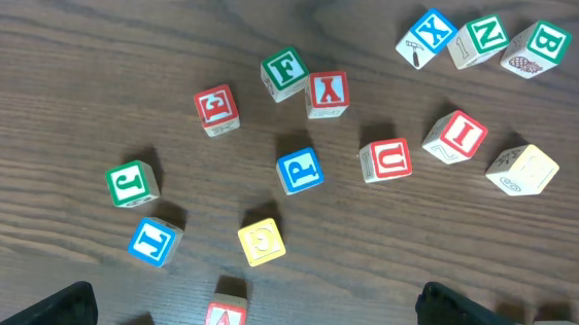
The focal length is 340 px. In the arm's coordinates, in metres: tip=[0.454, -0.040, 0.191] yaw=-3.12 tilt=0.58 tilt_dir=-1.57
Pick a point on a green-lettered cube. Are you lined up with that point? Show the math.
Green-lettered cube: pixel (131, 177)
Going straight down, the gripper lands at: (249, 252)
Offset right in the image ≈ -0.094 m
Offset up in the image ≈ 0.058 m
Image right, in the arm's axes = (cos(yaw), sin(yaw)) = (cos(-3.12), sin(-3.12)) = (-1.000, -0.022)
Image up, in the arm's axes = (-sin(yaw), cos(yaw)) = (0.022, -1.000)
Move = offset right · image right + offset up · image up = -0.094 · (-1.000, -0.022) + 0.058 · (0.022, -1.000) = (0.095, -0.056) m
New position = tip + move = (0.454, -0.040) + (0.095, -0.056) = (0.549, -0.096) m
Length of the move = √(0.095² + (-0.056)²) = 0.110 m
Lined up (within 0.02 m)? 0.110 ≥ 0.02, so no
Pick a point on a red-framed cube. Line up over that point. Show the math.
Red-framed cube: pixel (213, 101)
Going straight down, the gripper lands at: (249, 252)
Offset right in the image ≈ -0.029 m
Offset up in the image ≈ 0.121 m
Image right, in the arm's axes = (cos(yaw), sin(yaw)) = (cos(-3.12), sin(-3.12)) = (-1.000, -0.022)
Image up, in the arm's axes = (-sin(yaw), cos(yaw)) = (0.022, -1.000)
Move = offset right · image right + offset up · image up = -0.029 · (-1.000, -0.022) + 0.121 · (0.022, -1.000) = (0.032, -0.120) m
New position = tip + move = (0.454, -0.040) + (0.032, -0.120) = (0.486, -0.160) m
Length of the move = √(0.032² + (-0.120)²) = 0.124 m
Lined up already (within 0.02 m)? 0.124 ≥ 0.02, so no
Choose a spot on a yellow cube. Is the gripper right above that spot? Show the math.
Yellow cube: pixel (264, 248)
Going straight down, the gripper lands at: (249, 252)
Offset right in the image ≈ 0.012 m
Offset up in the image ≈ 0.003 m
Image right, in the arm's axes = (cos(yaw), sin(yaw)) = (cos(-3.12), sin(-3.12)) = (-1.000, -0.022)
Image up, in the arm's axes = (-sin(yaw), cos(yaw)) = (0.022, -1.000)
Move = offset right · image right + offset up · image up = 0.012 · (-1.000, -0.022) + 0.003 · (0.022, -1.000) = (-0.012, -0.003) m
New position = tip + move = (0.454, -0.040) + (-0.012, -0.003) = (0.442, -0.043) m
Length of the move = √((-0.012)² + (-0.003)²) = 0.012 m
Lined up (within 0.02 m)? 0.012 < 0.02, so yes
